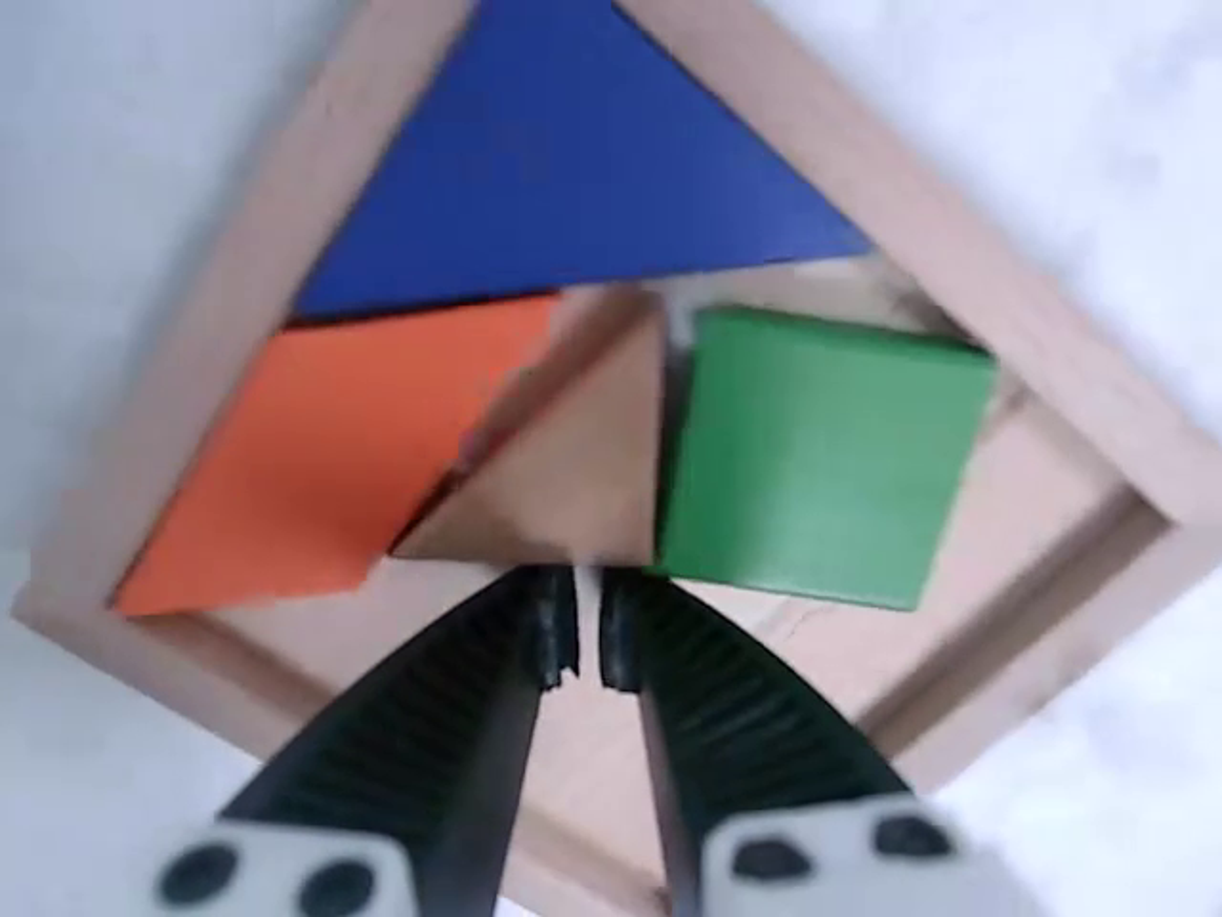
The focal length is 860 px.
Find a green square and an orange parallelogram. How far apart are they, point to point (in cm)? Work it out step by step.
Green square: at (821, 461), depth ≈ 11.3 cm
Orange parallelogram: at (327, 461), depth ≈ 11.1 cm
Offset in the image plane ≈ 6.4 cm
Depth offset = 11.3 − 11.1 = 0.2 cm
Distance = √(offset in the image plane² + depth offset²) = √(6.4² + 0.2²) = 6.4 cm
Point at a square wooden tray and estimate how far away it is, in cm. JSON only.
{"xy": [1070, 446], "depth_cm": 11.6}
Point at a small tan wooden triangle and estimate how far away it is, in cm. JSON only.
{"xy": [564, 480], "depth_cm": 11.6}
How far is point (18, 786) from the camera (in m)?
0.140
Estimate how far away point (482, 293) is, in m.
0.103
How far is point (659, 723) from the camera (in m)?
0.094
